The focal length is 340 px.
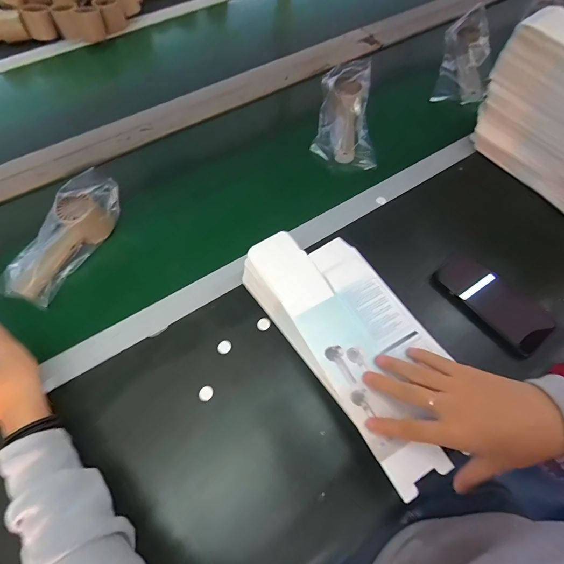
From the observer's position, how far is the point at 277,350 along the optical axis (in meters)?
0.422

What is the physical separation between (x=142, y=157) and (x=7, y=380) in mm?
473

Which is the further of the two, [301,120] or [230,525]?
[301,120]

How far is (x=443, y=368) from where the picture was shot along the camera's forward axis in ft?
1.076

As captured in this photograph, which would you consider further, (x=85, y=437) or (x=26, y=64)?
(x=26, y=64)

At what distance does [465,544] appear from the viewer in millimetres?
368

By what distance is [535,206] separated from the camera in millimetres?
538

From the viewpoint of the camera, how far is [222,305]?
437 millimetres

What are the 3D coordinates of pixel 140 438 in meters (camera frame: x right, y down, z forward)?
(-0.163, 0.180, 0.386)

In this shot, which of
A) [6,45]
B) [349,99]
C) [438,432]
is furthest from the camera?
[6,45]

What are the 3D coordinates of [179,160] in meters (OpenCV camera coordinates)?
(-0.221, -0.263, 0.724)

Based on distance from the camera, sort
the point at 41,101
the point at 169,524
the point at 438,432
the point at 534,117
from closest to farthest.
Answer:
1. the point at 438,432
2. the point at 169,524
3. the point at 534,117
4. the point at 41,101

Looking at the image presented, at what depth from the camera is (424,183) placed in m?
0.556

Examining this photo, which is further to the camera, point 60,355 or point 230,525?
point 60,355

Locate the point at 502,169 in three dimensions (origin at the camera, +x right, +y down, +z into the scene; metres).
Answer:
(0.365, -0.186, 0.556)

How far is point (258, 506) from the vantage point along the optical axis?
381 millimetres

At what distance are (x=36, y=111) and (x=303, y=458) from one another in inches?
45.38

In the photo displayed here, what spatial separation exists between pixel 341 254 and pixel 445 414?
200 millimetres

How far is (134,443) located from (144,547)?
0.323 ft

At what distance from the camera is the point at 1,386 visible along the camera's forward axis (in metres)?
0.342

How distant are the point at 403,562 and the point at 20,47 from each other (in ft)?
3.964

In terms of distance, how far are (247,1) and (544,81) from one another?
827mm

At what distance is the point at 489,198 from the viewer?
1.887ft
